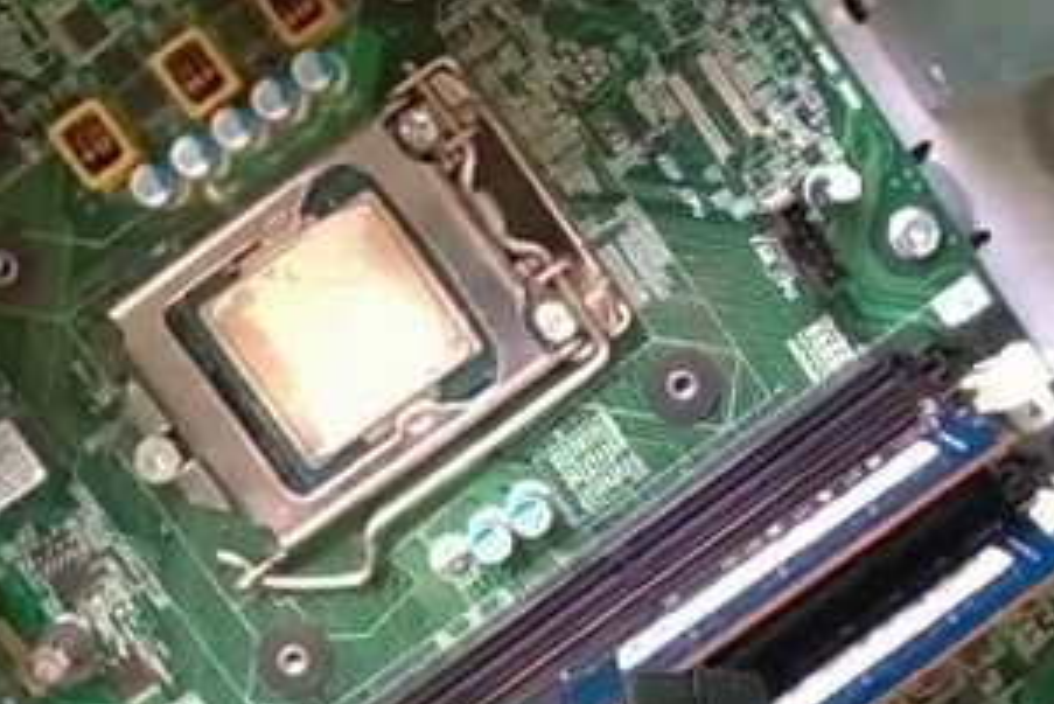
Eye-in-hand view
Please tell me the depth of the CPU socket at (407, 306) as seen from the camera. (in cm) 21.0 cm.
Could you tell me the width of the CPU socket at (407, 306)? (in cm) 5.1 cm.
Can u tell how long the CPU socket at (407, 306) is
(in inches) 2.8 in.
